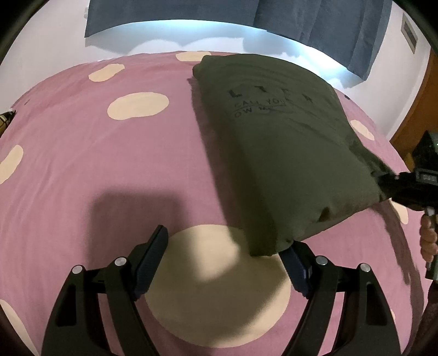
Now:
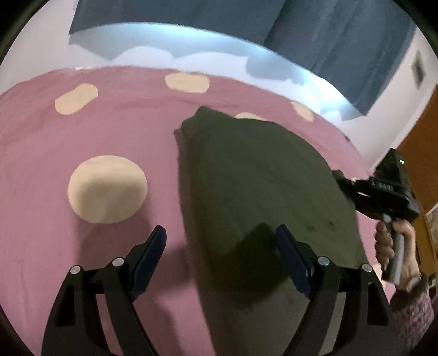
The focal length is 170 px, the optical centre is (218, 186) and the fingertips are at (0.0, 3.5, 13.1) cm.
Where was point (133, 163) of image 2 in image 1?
[158, 94]
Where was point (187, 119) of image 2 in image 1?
[196, 65]
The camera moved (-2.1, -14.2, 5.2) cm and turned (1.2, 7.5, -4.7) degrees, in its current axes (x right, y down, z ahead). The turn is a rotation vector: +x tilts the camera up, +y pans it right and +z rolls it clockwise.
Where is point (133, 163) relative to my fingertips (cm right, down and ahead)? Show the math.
Same point in image 1: (158, 94)
Lens distortion: too large to triangulate
Depth by eye: about 17.9 cm
Right of the camera: about -10.0 cm
Down from the camera: about -2.7 cm
Offset = (right, down, depth) - fingertips = (-10.0, -2.7, 17.9) - (0.0, 3.5, 13.1) = (-10.0, -6.2, 4.8) cm
Between the fingers? no
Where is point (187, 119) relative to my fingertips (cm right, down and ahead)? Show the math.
Same point in image 1: (196, 65)
Lens distortion: too large to triangulate
Depth by eye: about 23.8 cm
Right of the camera: about -4.7 cm
Down from the camera: about -10.1 cm
Offset = (right, down, depth) - fingertips = (-4.7, -10.1, 23.8) - (0.0, 3.5, 13.1) = (-4.7, -13.6, 10.7) cm
Between the fingers? no
